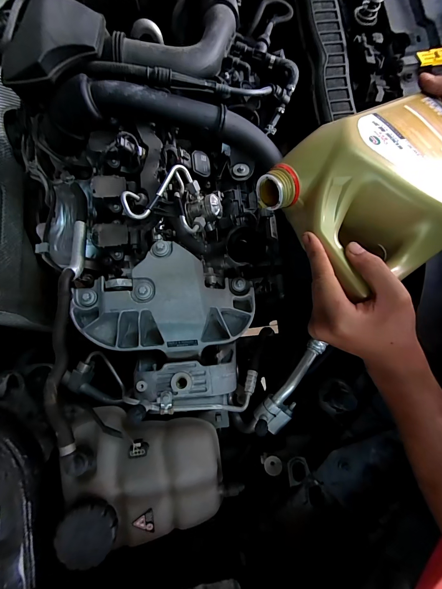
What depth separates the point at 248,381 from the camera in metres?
0.448

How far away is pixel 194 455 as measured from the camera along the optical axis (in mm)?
372

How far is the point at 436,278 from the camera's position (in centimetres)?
42.7

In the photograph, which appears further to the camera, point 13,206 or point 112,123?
point 13,206

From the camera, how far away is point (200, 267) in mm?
432

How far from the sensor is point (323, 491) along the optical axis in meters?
0.373

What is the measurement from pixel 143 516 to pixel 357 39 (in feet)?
2.708

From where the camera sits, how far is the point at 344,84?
19.39 inches

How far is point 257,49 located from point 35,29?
34.3cm

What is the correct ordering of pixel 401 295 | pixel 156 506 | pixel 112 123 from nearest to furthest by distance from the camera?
pixel 401 295, pixel 156 506, pixel 112 123

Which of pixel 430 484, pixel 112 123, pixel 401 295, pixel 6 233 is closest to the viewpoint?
pixel 401 295

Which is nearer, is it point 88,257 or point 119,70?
point 119,70

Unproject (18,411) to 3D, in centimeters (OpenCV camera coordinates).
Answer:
(-27.6, 16.0, 37.9)

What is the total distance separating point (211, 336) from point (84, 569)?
1.032 ft

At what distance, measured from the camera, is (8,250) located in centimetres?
58.1

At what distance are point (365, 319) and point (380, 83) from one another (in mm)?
490

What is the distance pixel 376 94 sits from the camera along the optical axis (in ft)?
1.586

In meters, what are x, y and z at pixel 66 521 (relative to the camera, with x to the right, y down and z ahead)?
(-0.176, 0.259, 0.316)

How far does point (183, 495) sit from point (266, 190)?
38.7cm

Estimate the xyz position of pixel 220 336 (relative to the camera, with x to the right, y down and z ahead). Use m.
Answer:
(0.000, 0.070, 0.468)

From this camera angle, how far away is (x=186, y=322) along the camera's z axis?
414 mm

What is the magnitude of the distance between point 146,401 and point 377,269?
333mm

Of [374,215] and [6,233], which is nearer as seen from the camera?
[374,215]
